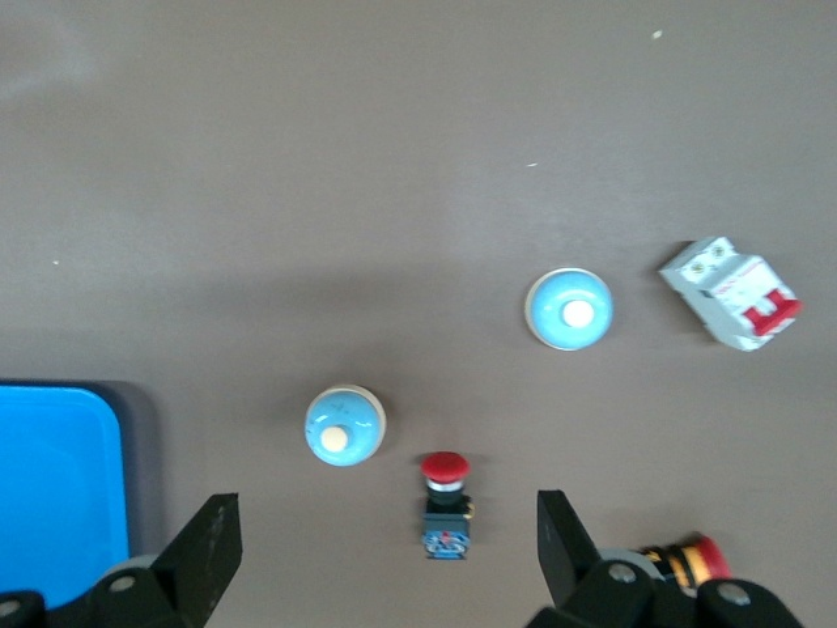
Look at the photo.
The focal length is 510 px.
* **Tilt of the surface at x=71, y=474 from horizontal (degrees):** 0°
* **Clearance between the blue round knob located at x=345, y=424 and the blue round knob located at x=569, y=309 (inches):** 5.1 inches
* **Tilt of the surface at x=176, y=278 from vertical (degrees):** 90°
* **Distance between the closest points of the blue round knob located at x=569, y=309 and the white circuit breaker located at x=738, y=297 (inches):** 1.6 inches
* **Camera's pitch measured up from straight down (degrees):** 8°
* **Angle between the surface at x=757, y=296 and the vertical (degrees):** 83°
